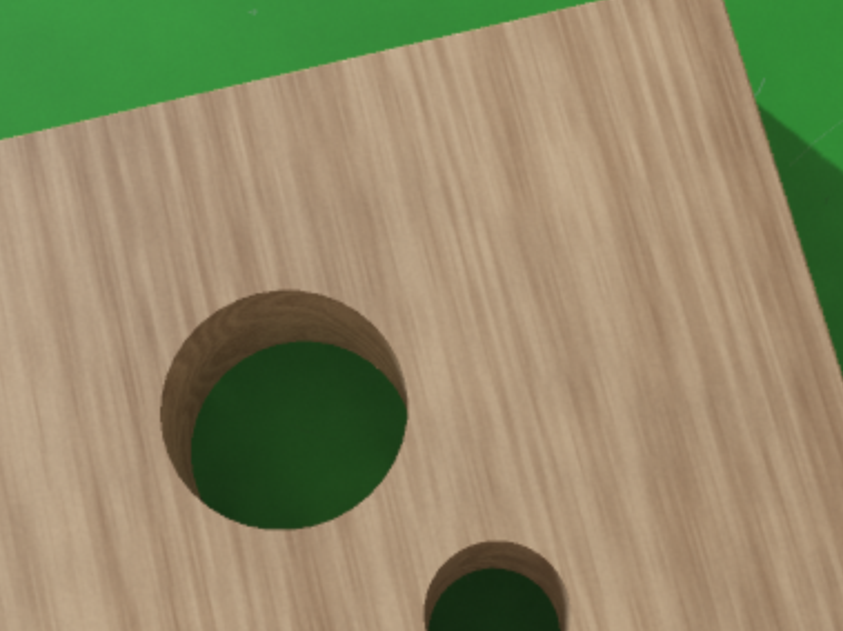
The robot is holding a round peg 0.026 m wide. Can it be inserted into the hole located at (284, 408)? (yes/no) yes
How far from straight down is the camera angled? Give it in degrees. 17 degrees
